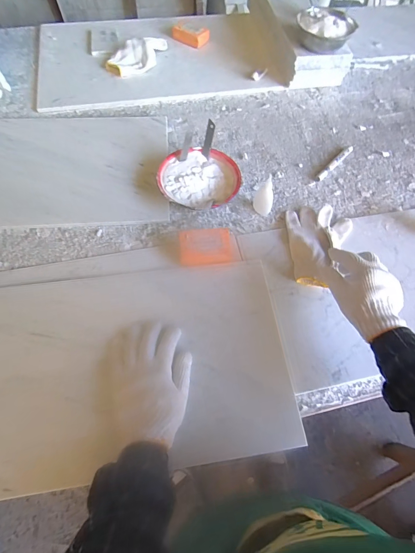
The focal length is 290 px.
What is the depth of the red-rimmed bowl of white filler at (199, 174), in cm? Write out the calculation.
Opposite edges: (156, 178), (241, 178)
True span ≈ 17.9 cm
Span in pixels = 241 − 156 = 85 px
Distance from the camera = focal length × true span / span in pixels = 290 × 17.9 / 85 = 61.1 cm
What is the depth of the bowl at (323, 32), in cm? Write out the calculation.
Opposite edges: (297, 26), (358, 26)
True span ≈ 15.0 cm
Span in pixels = 358 − 297 = 61 px
Distance from the camera = focal length × true span / span in pixels = 290 × 15.0 / 61 = 71.3 cm
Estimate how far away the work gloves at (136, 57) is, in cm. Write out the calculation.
Opposite edges: (117, 76), (156, 37)
True span ≈ 14.8 cm
Span in pixels = √((156 − 117)² + (76 − 37)²) = 55 px
Distance from the camera = focal length × true span / span in pixels = 290 × 14.8 / 55 = 78.0 cm
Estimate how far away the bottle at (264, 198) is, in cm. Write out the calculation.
Opposite edges: (269, 174), (265, 217)
True span ≈ 8.5 cm
Span in pixels = √((269 − 265)² + (217 − 174)²) = 43 px
Distance from the camera = focal length × true span / span in pixels = 290 × 8.5 / 43 = 57.3 cm
